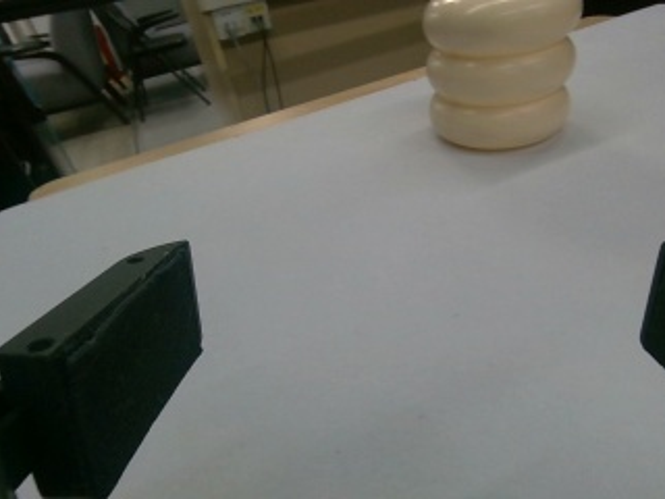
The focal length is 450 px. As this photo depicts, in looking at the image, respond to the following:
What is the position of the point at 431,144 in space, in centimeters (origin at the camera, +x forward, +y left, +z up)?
(34.6, -7.7, 8.2)

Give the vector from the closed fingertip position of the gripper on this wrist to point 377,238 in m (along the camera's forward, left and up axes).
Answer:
(0.149, -0.006, 0.009)

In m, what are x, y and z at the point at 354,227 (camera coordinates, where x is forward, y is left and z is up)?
(0.273, -0.014, 0.013)

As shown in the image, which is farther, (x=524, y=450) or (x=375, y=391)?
(x=375, y=391)

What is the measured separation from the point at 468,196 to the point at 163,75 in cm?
409.5

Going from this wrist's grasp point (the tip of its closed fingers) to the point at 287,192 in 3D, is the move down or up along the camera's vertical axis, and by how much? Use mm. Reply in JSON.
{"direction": "up", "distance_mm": 43}

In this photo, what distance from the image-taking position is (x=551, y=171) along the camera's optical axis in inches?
11.06

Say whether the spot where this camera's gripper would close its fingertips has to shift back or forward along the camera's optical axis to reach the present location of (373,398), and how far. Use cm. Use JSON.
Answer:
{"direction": "forward", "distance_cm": 6.3}

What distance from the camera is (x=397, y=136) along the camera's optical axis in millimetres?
371

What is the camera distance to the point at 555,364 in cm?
16.7

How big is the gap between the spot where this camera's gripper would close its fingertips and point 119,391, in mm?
68

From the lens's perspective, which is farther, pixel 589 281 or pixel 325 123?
pixel 325 123

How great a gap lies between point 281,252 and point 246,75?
55.83 inches

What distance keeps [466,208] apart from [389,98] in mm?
227

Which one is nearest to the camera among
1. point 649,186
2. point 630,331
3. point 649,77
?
point 630,331

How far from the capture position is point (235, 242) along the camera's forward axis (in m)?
0.285

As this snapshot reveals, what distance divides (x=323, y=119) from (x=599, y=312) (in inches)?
12.59

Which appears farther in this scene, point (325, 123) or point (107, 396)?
point (325, 123)

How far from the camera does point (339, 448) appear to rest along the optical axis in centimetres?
16.0

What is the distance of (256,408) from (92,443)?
0.123 meters

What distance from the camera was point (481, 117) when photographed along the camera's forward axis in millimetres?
304

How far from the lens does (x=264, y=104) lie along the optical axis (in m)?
1.594

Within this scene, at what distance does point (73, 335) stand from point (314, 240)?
0.210 m

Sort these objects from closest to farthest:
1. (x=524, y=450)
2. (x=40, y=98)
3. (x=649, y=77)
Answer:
(x=524, y=450)
(x=649, y=77)
(x=40, y=98)

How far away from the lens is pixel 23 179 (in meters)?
1.326

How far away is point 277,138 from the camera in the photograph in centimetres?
41.7

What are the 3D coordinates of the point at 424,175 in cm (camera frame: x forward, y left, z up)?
(30.8, -6.4, 5.1)
